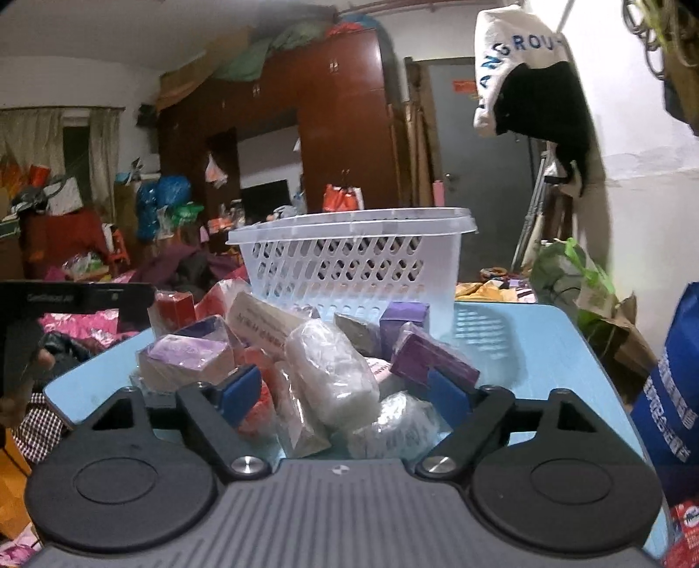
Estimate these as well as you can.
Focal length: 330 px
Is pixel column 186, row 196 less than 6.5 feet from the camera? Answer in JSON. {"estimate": false}
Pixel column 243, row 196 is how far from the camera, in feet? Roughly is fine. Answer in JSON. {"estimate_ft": 10}
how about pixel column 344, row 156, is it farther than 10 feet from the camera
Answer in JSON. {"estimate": false}
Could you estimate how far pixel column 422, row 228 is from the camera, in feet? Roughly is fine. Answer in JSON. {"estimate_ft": 1}
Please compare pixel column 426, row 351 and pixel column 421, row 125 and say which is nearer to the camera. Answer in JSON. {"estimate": "pixel column 426, row 351"}
